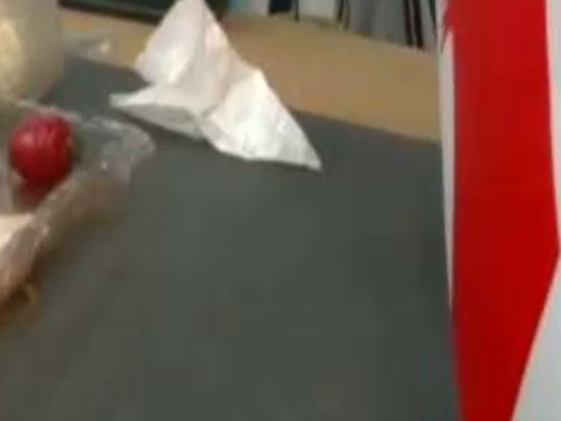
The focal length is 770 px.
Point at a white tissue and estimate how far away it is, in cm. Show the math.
Pixel: (203, 93)
Opposite edges: (146, 43), (315, 151)
Span in the image = √((315 − 146)² + (151 − 43)²) = 201 px
True span ≈ 11.5 cm
Depth = focal length × true span ÷ span in the image = 770 × 11.5 ÷ 201 = 44.1 cm
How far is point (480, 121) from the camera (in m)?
0.20
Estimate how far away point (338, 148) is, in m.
0.48
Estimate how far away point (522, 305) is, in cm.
18.0
